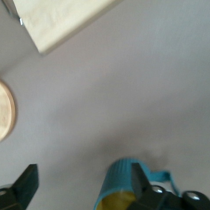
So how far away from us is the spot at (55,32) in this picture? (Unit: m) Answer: The depth is 0.271 m.
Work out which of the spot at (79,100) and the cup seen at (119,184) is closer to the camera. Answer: Pretty sure it's the cup seen at (119,184).
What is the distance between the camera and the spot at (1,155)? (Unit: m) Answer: Roughly 0.334 m.
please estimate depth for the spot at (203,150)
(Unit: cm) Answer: 26.6 cm or so.
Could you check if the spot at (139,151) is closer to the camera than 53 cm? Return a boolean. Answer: true
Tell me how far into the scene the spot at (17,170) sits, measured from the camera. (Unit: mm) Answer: 330 mm or so.
